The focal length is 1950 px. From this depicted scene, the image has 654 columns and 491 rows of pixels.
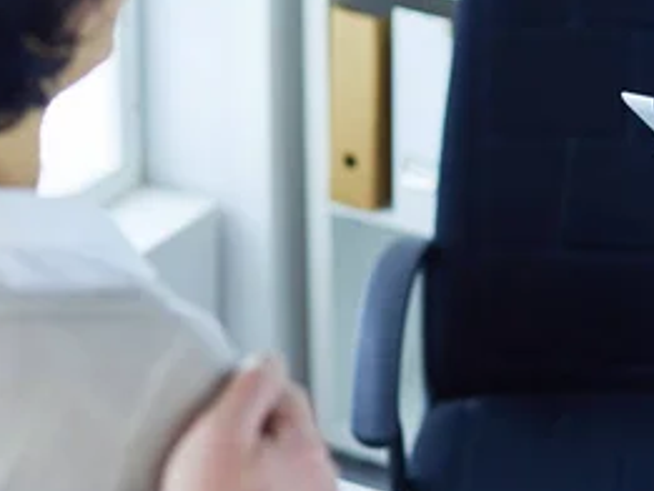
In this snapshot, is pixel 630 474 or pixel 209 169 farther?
pixel 209 169

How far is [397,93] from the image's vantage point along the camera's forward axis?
2939 mm

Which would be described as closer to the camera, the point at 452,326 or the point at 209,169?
the point at 452,326

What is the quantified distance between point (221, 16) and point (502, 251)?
0.87 meters

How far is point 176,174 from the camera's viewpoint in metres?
3.21

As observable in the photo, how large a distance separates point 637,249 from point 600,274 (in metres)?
0.06

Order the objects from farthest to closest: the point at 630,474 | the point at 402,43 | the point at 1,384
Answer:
the point at 402,43, the point at 630,474, the point at 1,384

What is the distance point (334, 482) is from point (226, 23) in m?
2.14

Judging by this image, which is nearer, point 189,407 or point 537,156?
point 189,407

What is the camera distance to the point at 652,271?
2.38 metres

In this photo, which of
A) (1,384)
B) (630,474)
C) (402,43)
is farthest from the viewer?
(402,43)

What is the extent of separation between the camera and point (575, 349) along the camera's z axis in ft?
7.95

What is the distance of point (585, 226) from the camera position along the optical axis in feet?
7.75

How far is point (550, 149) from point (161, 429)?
1.49m

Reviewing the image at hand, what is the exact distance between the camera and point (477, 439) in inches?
91.7

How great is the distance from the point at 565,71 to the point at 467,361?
384 millimetres

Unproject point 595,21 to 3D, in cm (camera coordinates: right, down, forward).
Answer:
(32, -26, 228)

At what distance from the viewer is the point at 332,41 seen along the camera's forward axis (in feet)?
9.72

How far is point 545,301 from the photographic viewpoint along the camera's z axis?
2.39 m

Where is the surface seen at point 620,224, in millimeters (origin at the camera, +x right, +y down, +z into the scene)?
(357, -26, 2358)

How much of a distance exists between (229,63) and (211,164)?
0.18m

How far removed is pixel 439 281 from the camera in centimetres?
236

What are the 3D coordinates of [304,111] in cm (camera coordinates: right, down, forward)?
(-4, -21, 312)
